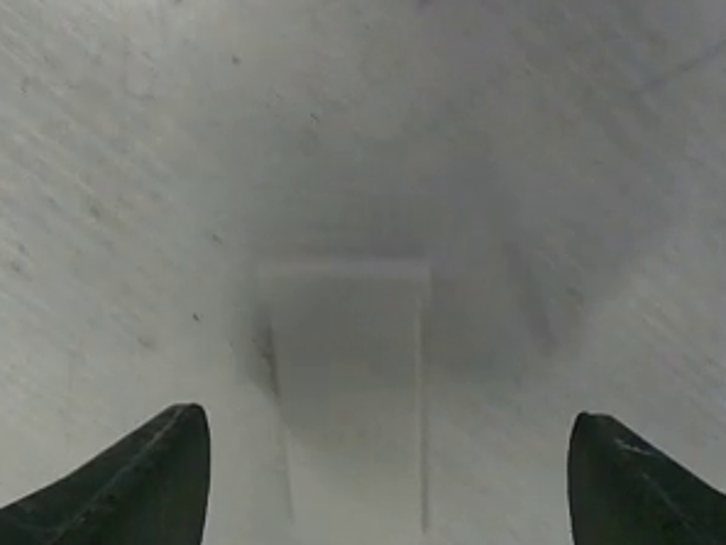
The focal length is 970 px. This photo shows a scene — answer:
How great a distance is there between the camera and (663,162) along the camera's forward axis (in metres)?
0.137

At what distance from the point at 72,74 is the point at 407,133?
0.159 ft

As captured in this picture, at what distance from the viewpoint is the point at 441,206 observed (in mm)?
145

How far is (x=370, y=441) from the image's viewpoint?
17.2 centimetres

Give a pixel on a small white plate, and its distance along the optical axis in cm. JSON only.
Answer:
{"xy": [353, 394], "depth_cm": 16.6}

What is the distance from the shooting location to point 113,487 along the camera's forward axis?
107mm

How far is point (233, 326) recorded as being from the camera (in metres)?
0.161

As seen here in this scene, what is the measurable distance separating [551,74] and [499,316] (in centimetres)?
4.1

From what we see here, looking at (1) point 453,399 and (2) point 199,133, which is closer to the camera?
(2) point 199,133

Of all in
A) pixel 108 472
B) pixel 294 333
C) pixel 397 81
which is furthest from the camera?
pixel 294 333

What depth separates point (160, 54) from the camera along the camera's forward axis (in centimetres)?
13.7

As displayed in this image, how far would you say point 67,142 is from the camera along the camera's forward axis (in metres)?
0.146

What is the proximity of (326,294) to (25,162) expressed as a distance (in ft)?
0.164

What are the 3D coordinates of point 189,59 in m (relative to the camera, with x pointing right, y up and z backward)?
(-0.024, 0.030, -0.137)

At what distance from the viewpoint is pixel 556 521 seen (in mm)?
178

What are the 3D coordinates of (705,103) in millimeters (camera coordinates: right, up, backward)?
(47, 23, -132)

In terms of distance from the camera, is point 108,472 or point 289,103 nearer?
point 108,472
